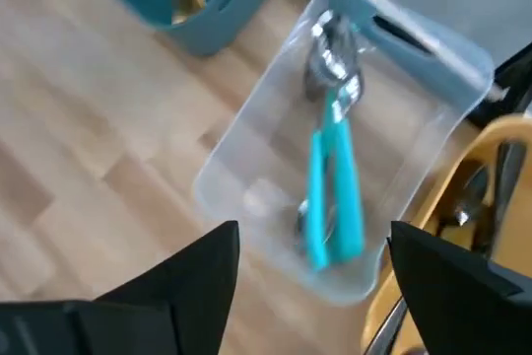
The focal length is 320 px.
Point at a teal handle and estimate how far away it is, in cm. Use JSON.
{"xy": [346, 245], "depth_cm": 25.5}
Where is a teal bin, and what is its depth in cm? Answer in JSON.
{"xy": [204, 35], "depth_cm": 26.0}
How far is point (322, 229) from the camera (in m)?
0.246
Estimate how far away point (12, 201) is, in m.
0.308
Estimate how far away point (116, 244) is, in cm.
29.8
